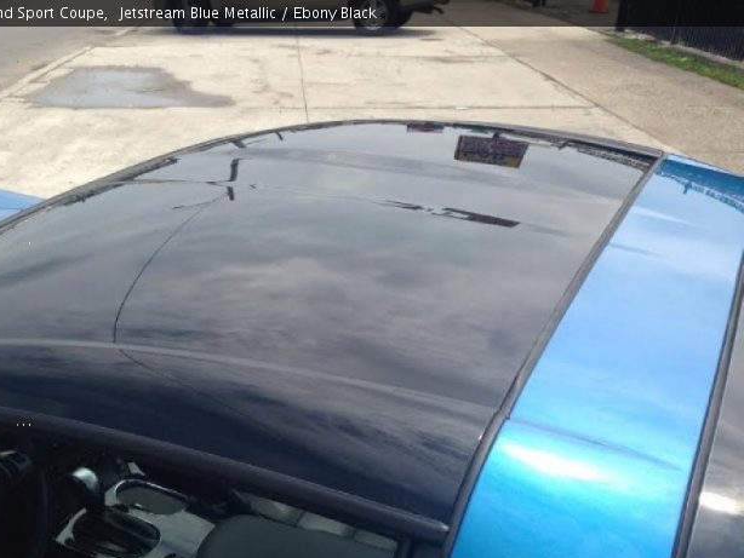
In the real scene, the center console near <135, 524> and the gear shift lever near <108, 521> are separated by 0.05 meters, point to point.
